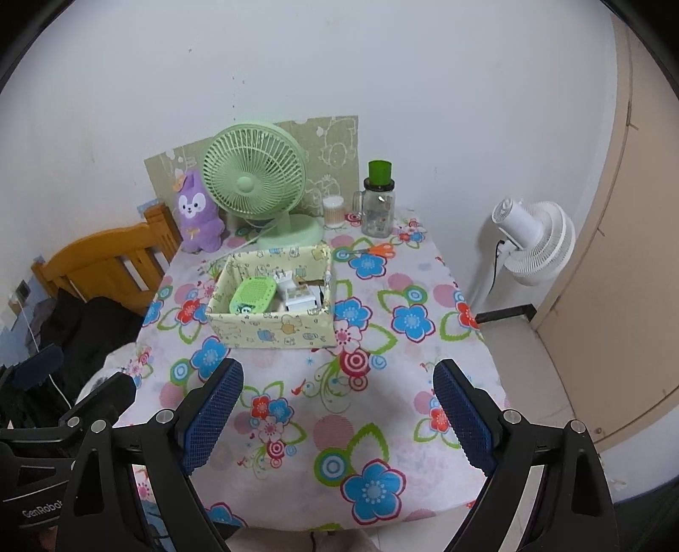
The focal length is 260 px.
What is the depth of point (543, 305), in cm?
110.4
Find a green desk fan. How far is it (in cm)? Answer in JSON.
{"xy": [253, 169], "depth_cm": 41.0}
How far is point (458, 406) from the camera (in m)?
0.086
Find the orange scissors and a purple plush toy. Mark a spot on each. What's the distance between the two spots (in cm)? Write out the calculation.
Orange scissors: at (382, 250), depth ≈ 60.4 cm
Purple plush toy: at (201, 226), depth ≈ 60.1 cm
Offset across the image ≈ 46.5 cm
Depth offset = 60.4 - 60.1 = 0.3 cm
Total distance = √(offset across the image² + depth offset²) = √(46.5² + 0.3²) = 46.5 cm
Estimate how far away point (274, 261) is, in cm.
47.9
